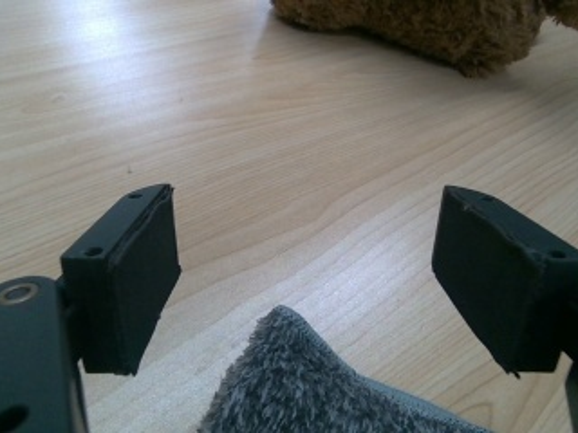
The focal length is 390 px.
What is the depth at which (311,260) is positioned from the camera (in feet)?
0.696

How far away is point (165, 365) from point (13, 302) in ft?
0.367

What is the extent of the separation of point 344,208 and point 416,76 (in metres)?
0.184

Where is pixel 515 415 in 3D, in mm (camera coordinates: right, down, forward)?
(100, 88, 173)

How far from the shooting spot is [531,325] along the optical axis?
0.075m

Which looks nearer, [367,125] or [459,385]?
[459,385]

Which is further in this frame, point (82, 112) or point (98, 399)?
point (82, 112)

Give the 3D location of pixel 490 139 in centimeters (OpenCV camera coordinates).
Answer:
(15.5, -5.9, 30.4)

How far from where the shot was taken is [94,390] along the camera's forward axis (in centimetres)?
15.8

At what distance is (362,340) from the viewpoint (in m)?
0.187

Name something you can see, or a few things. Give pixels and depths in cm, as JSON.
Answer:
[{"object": "grey cloth", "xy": [315, 386], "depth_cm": 14.6}, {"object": "bear", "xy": [430, 27], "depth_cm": 35.0}]

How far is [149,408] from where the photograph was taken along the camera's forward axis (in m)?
0.157

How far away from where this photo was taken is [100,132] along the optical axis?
0.834ft

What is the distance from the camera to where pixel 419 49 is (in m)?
0.371

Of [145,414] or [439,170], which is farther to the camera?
[439,170]

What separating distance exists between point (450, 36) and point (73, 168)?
324 mm

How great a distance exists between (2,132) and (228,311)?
19.0 cm

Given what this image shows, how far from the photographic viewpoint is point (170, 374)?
166 millimetres
